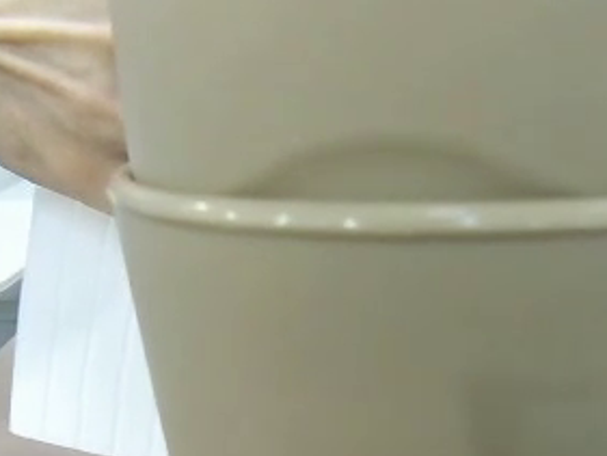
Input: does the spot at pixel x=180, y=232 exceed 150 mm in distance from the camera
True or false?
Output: false
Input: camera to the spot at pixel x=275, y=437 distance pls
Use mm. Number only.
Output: 73
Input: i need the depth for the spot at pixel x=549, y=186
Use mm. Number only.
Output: 61
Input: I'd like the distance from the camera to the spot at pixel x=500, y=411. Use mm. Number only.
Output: 65
